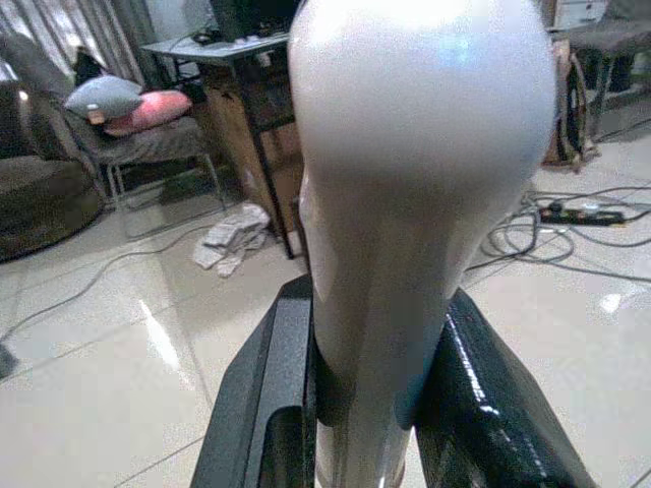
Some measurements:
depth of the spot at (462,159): 5.4 cm
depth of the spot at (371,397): 6.7 cm
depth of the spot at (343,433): 7.8 cm
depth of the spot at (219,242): 135.5 cm
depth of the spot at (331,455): 8.8 cm
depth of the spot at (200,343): 108.2 cm
